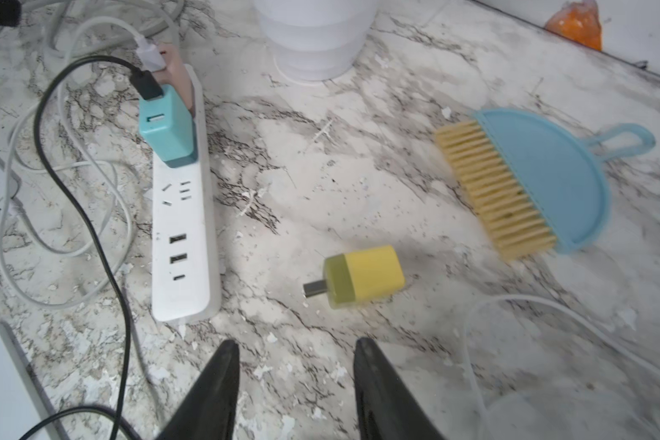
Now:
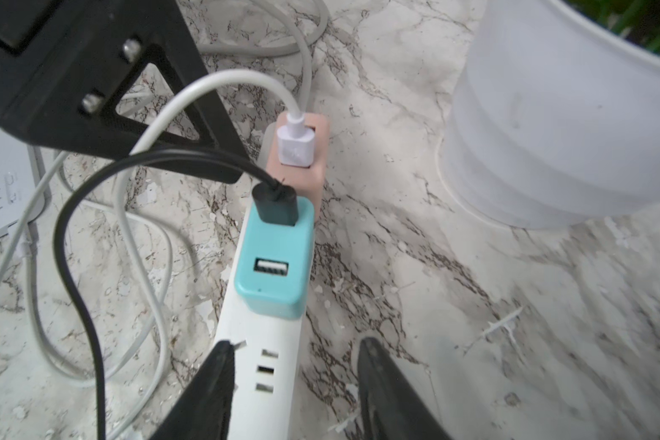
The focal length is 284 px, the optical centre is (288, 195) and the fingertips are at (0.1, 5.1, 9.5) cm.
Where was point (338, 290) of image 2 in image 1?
[227, 152]
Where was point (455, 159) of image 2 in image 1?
[274, 52]
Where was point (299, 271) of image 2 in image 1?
[170, 114]
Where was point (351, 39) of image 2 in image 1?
[204, 5]
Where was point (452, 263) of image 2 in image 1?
[291, 113]
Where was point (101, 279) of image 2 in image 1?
[77, 207]
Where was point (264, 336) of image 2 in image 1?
[180, 177]
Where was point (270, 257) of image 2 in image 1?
[154, 114]
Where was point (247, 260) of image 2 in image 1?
[143, 120]
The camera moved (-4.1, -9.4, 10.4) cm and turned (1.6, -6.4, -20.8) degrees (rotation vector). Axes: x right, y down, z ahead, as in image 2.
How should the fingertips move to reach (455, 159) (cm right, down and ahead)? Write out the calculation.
Match in image 1: (274, 52)
Lens distortion: small
With the camera's turn undone = (274, 52) rotated by (-1.6, 6.4, 20.8) degrees = (355, 70)
Shift in x = 355 - 455 = -100 px
Pixels from centre = 355 - 288 = 67 px
Depth = (focal length * move right - pixels from centre * move ahead) / shift = (284 * (-4.1) - 67 * 10.4) / (-100) = (-1164.4 - 696.8) / (-100) = -1861.2 / (-100) = 18.6 cm
Right of the camera: about 10.9 cm
Down from the camera: about -2.2 cm
Offset = (right, down, depth) - fingertips = (10.9, -2.2, 18.6) - (0.1, 5.1, 9.5) = (10.8, -7.3, 9.1) cm
Between the fingers? no
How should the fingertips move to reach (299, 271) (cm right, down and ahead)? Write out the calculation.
Match in image 1: (170, 114)
Lens distortion: small, but non-square pixels can throw off triangulation
Depth: about 10.3 cm
Right of the camera: about 0.4 cm
Down from the camera: about 2.6 cm
Offset = (right, down, depth) - fingertips = (0.4, 2.6, 10.3) - (0.1, 5.1, 9.5) = (0.3, -2.5, 0.8) cm
Between the fingers? no
